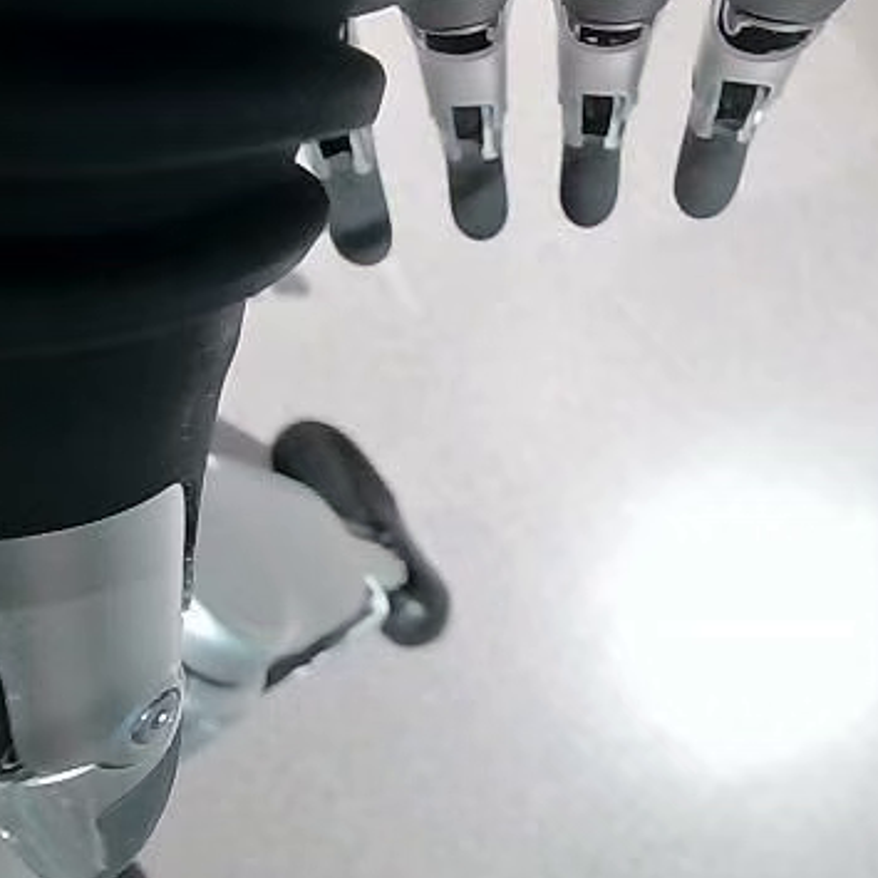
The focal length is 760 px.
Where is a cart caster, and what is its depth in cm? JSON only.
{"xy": [316, 455], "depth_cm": 60.3}
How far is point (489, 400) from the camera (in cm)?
63.6
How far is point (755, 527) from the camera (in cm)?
62.2
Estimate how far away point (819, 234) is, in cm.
66.3
